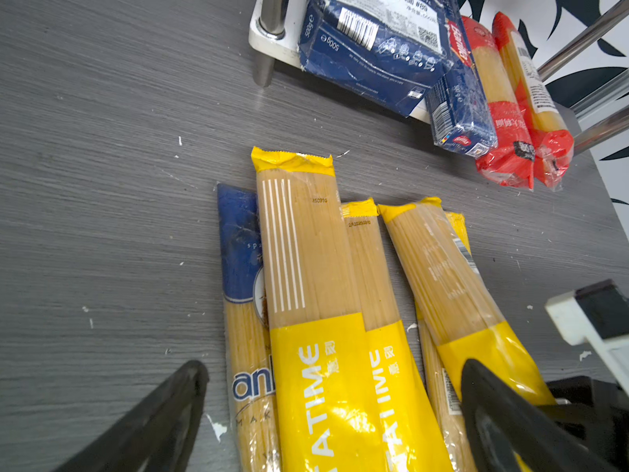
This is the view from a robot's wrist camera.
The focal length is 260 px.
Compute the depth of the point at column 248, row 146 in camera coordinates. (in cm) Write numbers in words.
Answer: thirty centimetres
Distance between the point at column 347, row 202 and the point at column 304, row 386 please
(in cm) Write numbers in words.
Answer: nineteen centimetres
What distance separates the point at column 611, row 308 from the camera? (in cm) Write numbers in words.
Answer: seventeen centimetres
